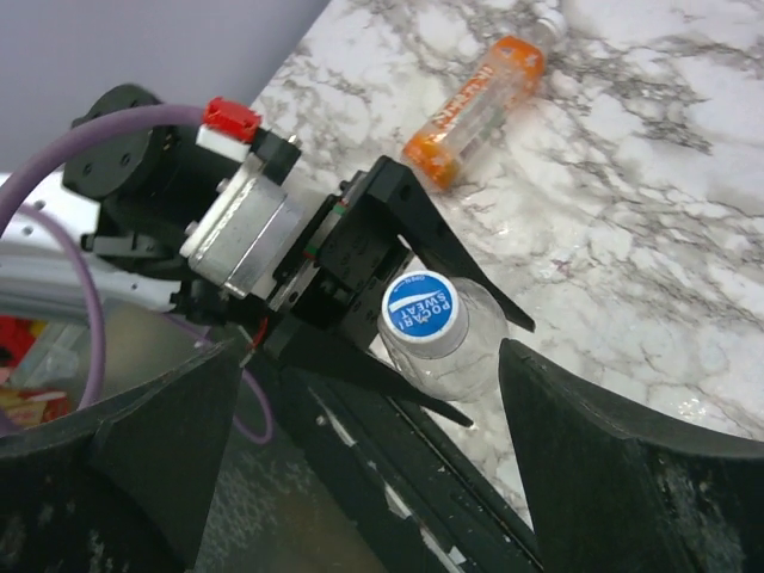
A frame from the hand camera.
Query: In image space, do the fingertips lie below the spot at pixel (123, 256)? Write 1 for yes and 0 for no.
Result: 1
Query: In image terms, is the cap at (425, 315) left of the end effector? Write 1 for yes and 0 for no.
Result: 0
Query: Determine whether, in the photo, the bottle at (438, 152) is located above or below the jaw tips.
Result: Above
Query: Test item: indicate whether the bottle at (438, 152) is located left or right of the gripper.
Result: Right
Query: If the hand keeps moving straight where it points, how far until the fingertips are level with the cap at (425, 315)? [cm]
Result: 2.2 cm
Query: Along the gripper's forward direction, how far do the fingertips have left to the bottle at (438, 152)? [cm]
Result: 35.5 cm
